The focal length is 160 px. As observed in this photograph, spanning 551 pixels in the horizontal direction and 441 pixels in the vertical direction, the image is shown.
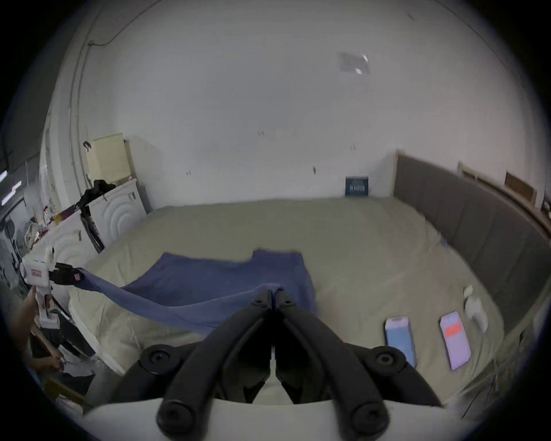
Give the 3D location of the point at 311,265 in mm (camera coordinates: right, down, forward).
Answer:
(112, 142, 497)

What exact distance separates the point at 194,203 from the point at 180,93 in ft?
2.966

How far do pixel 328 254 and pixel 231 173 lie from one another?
90.7 centimetres

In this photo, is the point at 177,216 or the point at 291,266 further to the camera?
the point at 177,216

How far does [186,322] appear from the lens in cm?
31.6

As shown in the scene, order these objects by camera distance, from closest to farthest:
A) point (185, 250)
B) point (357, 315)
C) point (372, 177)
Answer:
point (357, 315) → point (185, 250) → point (372, 177)

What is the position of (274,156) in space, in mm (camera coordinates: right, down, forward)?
(-10, -443, 1060)

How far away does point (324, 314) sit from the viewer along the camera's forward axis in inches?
13.57

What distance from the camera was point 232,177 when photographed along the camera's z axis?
114.1 cm

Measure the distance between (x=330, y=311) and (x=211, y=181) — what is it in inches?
45.26

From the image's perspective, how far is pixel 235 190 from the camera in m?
1.187

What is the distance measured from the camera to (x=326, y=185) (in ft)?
3.746

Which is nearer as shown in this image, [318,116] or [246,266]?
[246,266]

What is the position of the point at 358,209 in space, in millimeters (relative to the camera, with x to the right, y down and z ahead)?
(440, -59, 794)

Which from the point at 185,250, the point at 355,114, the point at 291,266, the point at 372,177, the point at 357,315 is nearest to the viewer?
the point at 357,315

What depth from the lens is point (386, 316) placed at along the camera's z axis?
29.4 centimetres

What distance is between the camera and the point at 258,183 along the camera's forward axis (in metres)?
1.156

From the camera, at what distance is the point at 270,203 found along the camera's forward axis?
1.032 metres

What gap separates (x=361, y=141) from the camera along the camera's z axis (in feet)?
3.179

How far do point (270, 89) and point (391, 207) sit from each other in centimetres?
102.5

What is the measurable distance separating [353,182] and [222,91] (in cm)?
114.1

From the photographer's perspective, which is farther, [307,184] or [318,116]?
[307,184]

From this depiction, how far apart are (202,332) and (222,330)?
1.126 ft
